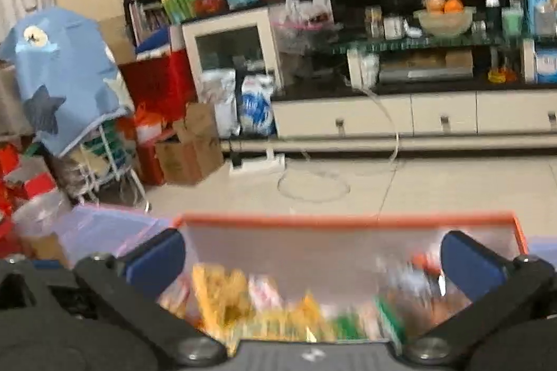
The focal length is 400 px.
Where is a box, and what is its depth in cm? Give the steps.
Position in the image: (187, 157)
Endpoints: (182, 119), (195, 183)
Size in the image = sqrt((195 - 182)^2 + (183 - 119)^2) = 65 px
Real size ≈ 27.6 cm
Distance from the camera = focal length * real size / size in the image = 400 * 27.6 / 65 = 169.8 cm
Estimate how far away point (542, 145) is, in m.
1.274
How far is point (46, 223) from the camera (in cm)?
40.2
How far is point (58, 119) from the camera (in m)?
1.182
